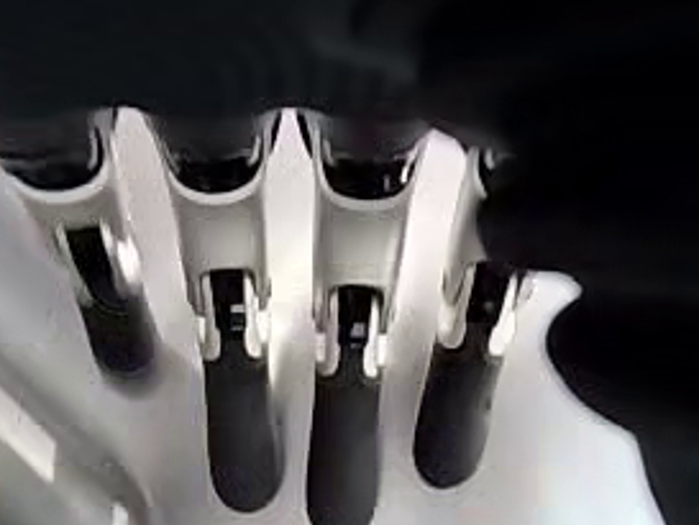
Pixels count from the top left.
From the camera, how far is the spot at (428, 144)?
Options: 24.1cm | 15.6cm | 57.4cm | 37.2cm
15.6cm
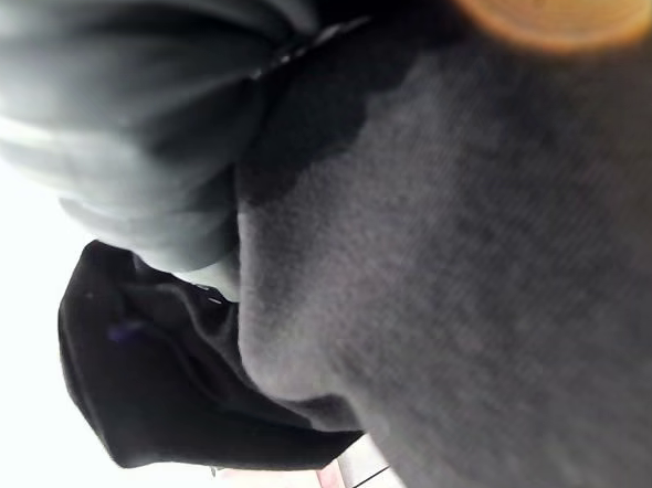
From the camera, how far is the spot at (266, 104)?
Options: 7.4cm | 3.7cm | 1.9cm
7.4cm
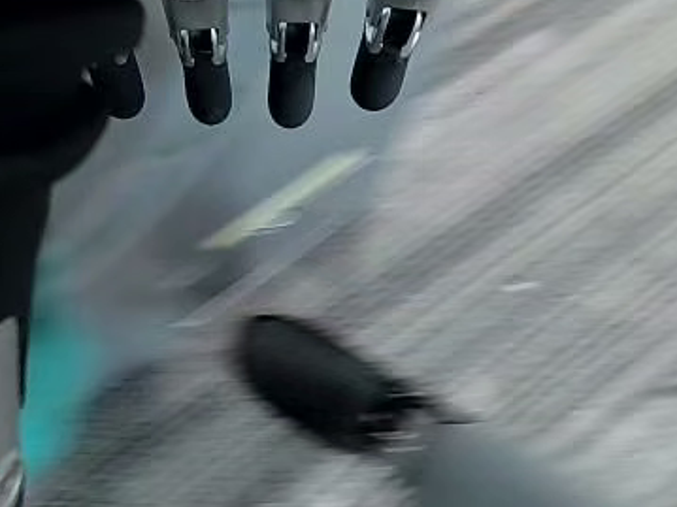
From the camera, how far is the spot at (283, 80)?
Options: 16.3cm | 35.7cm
16.3cm
